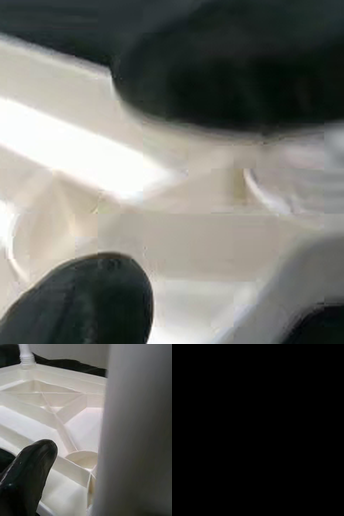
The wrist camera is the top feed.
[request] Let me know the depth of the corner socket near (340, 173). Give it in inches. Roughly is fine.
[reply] I'd say 5 in.
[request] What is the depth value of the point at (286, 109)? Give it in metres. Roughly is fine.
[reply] It's roughly 0.09 m from the lens.
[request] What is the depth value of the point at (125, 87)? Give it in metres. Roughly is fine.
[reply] It's 0.10 m away.
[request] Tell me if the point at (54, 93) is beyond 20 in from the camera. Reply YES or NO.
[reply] NO
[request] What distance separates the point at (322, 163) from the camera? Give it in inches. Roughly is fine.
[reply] 5 in.
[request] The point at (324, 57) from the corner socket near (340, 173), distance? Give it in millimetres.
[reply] Looks like 57 mm.
